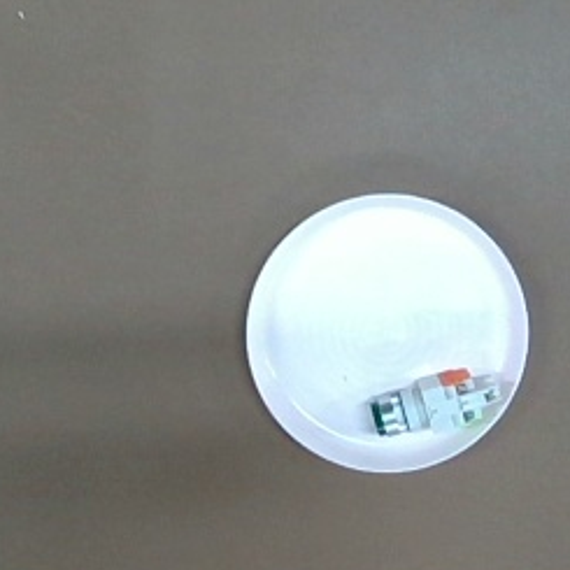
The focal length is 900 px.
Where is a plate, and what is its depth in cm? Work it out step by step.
Location: (385, 294)
Endpoints: (247, 332), (526, 332)
Size in pixels = 526 - 247 = 279 px
Actual size ≈ 18.4 cm
Depth = focal length * actual size / size in pixels = 900 * 18.4 / 279 = 59.4 cm
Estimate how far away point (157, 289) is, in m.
0.610
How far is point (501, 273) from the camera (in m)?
0.595
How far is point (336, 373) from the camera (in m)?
0.607
